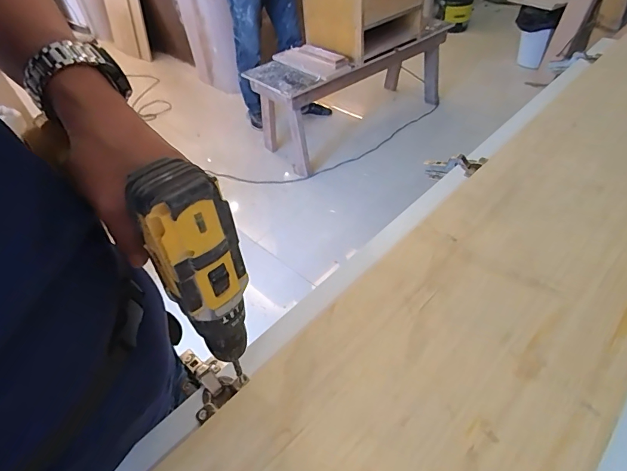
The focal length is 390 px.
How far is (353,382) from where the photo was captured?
0.379 m

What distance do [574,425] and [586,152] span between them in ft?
1.507

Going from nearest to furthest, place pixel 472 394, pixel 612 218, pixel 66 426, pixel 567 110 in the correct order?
pixel 66 426
pixel 472 394
pixel 612 218
pixel 567 110

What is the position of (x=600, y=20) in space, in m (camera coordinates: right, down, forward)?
(1.445, -1.084, 1.969)

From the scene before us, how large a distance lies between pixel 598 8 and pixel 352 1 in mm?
1334

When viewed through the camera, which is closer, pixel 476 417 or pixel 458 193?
pixel 476 417

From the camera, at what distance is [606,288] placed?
1.437ft

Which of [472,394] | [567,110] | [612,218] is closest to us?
[472,394]

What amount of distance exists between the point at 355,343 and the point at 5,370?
0.290 m

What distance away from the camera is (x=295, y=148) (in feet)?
6.460

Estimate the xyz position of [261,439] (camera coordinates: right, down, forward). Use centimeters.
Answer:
(-4.6, 18.2, 34.9)

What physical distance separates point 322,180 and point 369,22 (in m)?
0.764

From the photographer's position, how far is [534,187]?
56.6 cm

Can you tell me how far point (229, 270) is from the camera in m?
0.283

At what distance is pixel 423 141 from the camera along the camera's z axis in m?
2.170

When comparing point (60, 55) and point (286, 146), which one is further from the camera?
point (286, 146)

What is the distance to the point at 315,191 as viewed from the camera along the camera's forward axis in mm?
2079

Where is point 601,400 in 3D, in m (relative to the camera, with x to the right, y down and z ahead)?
(0.260, 0.149, 0.353)

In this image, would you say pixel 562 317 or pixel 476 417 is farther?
pixel 562 317

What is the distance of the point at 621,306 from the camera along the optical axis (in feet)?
1.386

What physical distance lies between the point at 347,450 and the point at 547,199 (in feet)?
1.414

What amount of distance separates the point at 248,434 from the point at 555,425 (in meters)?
0.269

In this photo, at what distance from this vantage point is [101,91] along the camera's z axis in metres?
0.278
